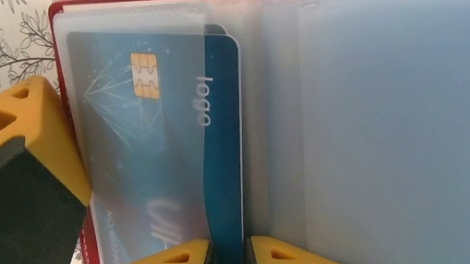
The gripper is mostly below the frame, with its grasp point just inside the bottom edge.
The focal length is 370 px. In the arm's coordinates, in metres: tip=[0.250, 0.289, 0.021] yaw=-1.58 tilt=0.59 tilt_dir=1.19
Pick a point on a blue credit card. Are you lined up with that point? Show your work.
Blue credit card: at (144, 133)
Spot straight below the gripper: (231, 255)
Offset right in the picture ≈ -0.026 m
Offset up in the picture ≈ 0.030 m
Picture right, in the arm's axes = (cos(yaw), sin(yaw)) = (cos(-1.58), sin(-1.58)) = (-0.009, -1.000)
Picture up, in the arm's axes = (-sin(yaw), cos(yaw)) = (1.000, -0.009)
Move = offset right × picture right + offset up × picture up = -0.026 × (-0.009, -1.000) + 0.030 × (1.000, -0.009) = (0.030, 0.026) m
Target = tip + move = (0.250, 0.289) + (0.030, 0.026) = (0.280, 0.315) m
Length of the move = √(0.030² + 0.026²) = 0.040 m
Lined up (within 0.02 m)? 0.040 ≥ 0.02, so no
